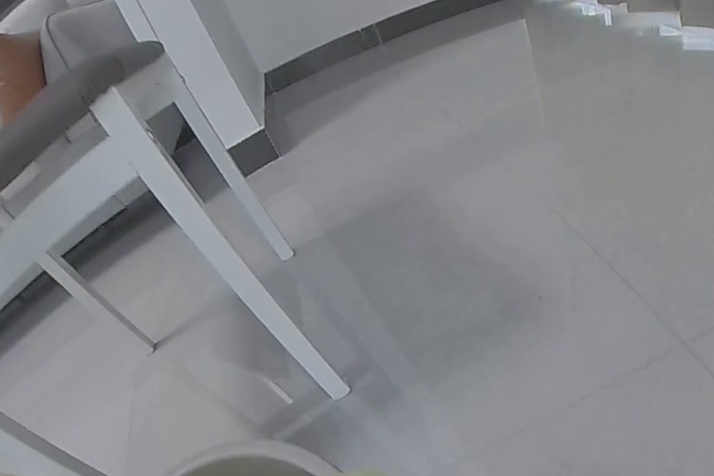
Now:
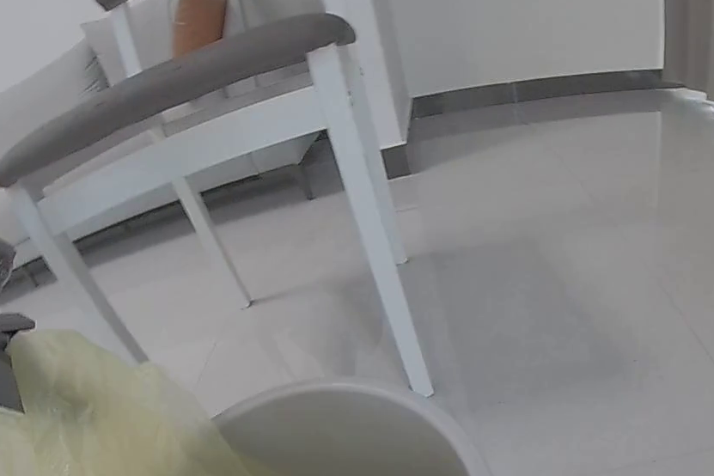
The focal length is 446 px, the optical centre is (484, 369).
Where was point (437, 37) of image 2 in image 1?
[273, 4]
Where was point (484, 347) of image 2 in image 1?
[389, 325]
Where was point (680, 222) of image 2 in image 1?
[561, 134]
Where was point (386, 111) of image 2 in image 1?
[230, 103]
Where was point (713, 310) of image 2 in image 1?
[612, 221]
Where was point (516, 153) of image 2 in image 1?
[382, 103]
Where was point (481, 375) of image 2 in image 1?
[393, 356]
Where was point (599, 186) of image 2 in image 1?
[472, 117]
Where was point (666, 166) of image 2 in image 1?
[537, 77]
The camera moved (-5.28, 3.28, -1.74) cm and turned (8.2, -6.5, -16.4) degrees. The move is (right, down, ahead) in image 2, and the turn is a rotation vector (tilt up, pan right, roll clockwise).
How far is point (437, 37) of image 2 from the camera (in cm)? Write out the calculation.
Match in image 1: (273, 4)
Lens distortion: too large to triangulate
Depth by eye: about 156.9 cm
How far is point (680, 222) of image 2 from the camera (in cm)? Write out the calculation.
Match in image 1: (561, 134)
Lens distortion: too large to triangulate
Depth by eye: about 85.7 cm
